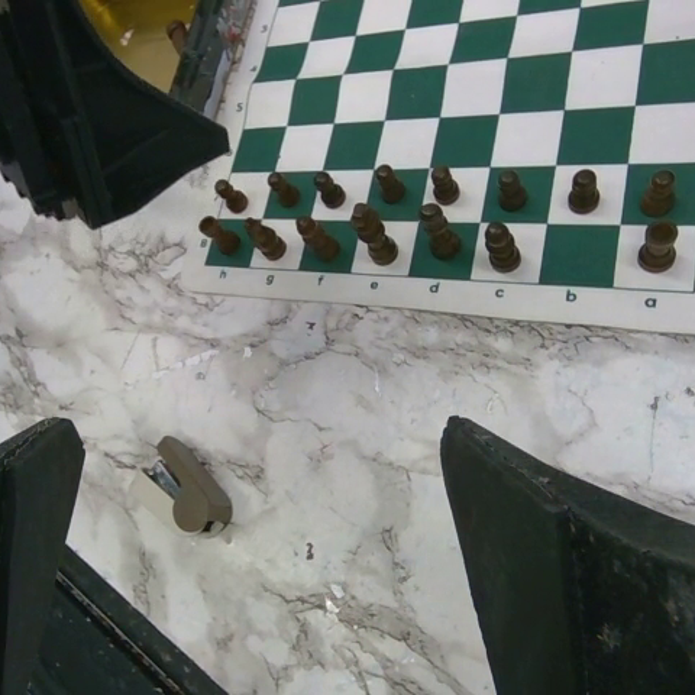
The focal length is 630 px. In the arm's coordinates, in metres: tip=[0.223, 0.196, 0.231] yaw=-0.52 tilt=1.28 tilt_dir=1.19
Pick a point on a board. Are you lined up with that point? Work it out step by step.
Board: pixel (543, 87)
Spot straight below the gripper: (441, 522)
Gap right in the picture: about 0.089 m
Gap up in the picture: about 0.249 m
Picture right, in the arm's axes = (cos(yaw), sin(yaw)) = (cos(-0.52), sin(-0.52)) = (0.868, -0.497)
Picture up, in the arm's axes = (-sin(yaw), cos(yaw)) = (0.497, 0.868)
Move = gap right * picture right + gap up * picture up = 0.089 * (0.868, -0.497) + 0.249 * (0.497, 0.868) = (0.201, 0.172) m
Target = tip + move = (0.223, 0.196) + (0.201, 0.172) = (0.424, 0.368) m
Distance to move = sqrt(0.201^2 + 0.172^2) = 0.265 m
Lined up (within 0.02 m)? 0.265 >= 0.02, so no
